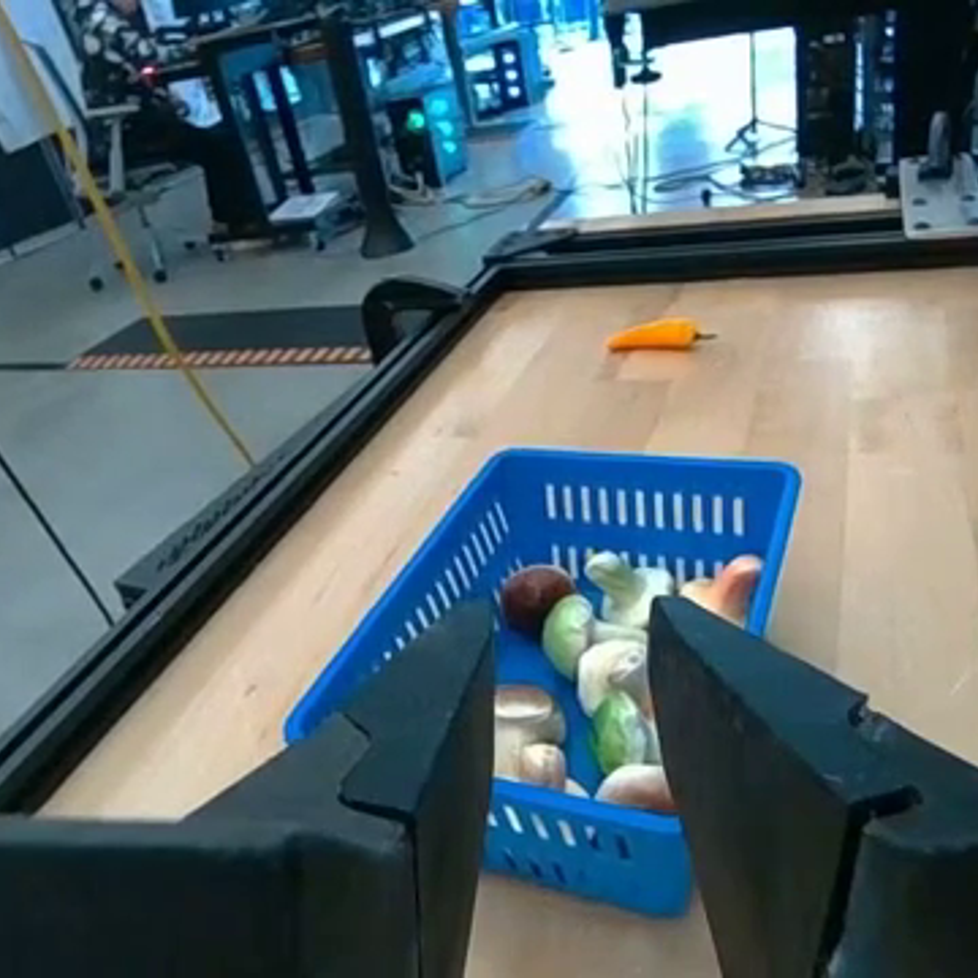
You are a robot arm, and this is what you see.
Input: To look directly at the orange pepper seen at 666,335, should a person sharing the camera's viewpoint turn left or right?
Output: right
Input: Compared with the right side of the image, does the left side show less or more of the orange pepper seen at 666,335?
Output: less
